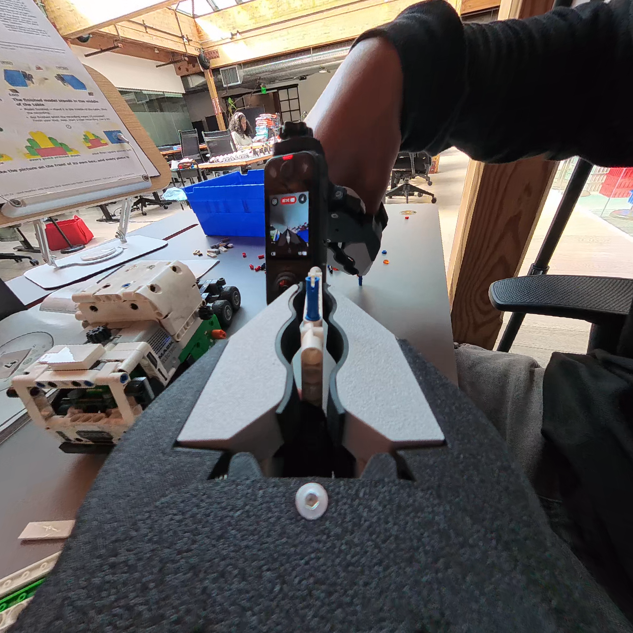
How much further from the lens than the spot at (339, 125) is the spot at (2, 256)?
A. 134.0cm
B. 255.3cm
B
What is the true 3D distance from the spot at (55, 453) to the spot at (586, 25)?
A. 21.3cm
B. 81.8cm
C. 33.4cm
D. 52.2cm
D
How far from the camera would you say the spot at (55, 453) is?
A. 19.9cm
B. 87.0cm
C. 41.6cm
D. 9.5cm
A
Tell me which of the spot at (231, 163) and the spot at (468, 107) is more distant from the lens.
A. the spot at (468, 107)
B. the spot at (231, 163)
B
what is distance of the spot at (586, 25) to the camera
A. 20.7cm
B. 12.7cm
A
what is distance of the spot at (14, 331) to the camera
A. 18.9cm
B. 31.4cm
B
